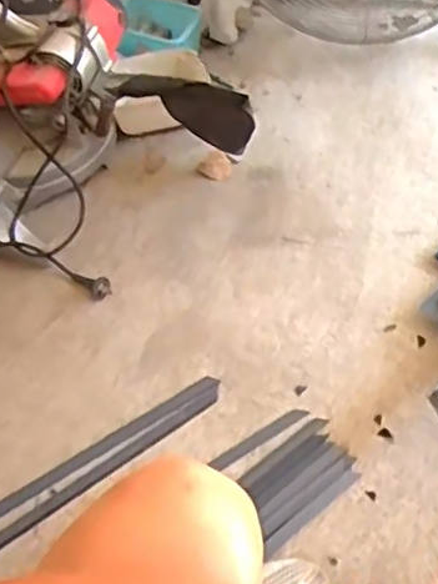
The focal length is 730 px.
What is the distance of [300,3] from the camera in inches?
54.49

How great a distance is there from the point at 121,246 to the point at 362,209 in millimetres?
405

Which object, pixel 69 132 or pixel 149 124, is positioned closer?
pixel 69 132

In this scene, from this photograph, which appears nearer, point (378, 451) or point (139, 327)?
point (378, 451)

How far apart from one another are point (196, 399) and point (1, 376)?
0.911 feet

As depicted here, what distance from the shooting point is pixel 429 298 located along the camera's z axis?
1082mm

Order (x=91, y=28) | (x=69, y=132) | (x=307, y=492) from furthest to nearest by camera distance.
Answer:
(x=69, y=132)
(x=91, y=28)
(x=307, y=492)

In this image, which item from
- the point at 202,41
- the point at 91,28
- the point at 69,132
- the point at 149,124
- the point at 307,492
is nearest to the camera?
the point at 307,492

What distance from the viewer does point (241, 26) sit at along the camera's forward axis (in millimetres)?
1461

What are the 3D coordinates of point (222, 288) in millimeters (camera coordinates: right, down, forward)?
(6, -5, 1120)

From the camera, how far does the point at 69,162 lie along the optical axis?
1.189 metres

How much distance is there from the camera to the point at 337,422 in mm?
1004

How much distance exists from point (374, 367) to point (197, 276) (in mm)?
304

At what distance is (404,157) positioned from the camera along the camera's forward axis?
126.2cm

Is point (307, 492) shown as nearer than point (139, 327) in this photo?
Yes

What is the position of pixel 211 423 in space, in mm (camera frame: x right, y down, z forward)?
(-9, 178, 1019)

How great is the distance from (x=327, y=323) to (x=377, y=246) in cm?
17.2

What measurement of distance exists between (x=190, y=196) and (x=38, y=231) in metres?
0.257

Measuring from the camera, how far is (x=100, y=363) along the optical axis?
1076mm

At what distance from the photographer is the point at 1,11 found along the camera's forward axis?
1064 millimetres

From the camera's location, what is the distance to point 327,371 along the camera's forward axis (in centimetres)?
104.6

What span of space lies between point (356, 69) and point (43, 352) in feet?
2.660

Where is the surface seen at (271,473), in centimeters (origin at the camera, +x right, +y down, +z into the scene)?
(6.9, 23.4, 97.2)
